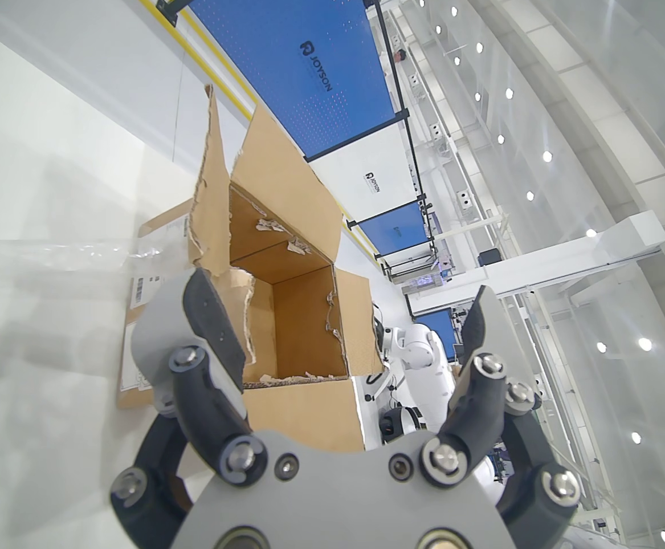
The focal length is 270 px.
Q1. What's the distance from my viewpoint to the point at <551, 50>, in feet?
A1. Roughly 19.4 ft.

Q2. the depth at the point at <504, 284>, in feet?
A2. Roughly 19.7 ft.

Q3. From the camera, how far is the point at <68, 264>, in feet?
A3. Roughly 1.0 ft.

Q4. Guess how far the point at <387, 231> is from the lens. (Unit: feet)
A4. Roughly 13.8 ft.

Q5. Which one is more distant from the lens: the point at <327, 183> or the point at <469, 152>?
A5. The point at <469, 152>.

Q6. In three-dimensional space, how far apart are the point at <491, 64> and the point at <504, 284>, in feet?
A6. Roughly 20.6 ft.

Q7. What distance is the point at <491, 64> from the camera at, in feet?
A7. Roughly 23.4 ft.

